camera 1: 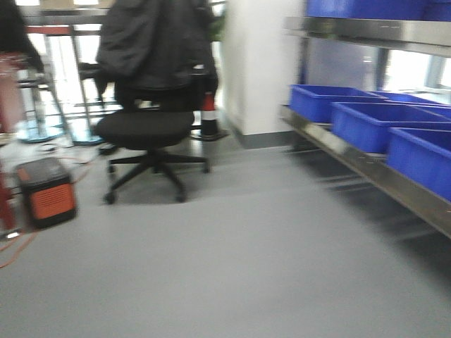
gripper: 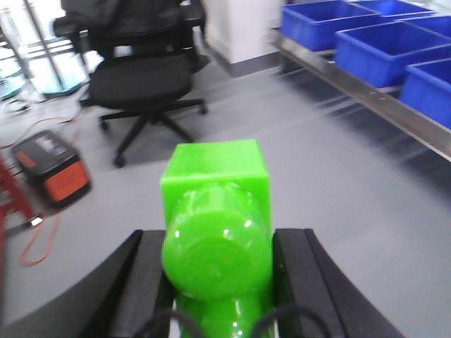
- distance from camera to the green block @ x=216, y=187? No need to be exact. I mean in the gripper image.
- about 10 cm
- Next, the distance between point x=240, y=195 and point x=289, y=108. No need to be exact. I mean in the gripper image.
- about 206 cm
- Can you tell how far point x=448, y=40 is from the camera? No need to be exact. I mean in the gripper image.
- about 164 cm
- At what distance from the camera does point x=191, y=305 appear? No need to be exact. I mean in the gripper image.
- about 10 cm
